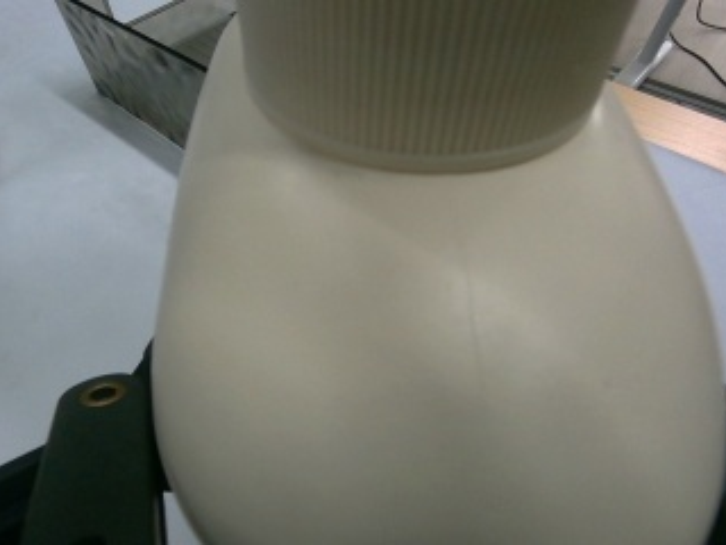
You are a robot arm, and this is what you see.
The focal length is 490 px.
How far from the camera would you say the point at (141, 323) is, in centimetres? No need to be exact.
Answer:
The depth is 24 cm.
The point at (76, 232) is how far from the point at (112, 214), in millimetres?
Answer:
My estimate is 22 mm.
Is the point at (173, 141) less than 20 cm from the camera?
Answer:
No
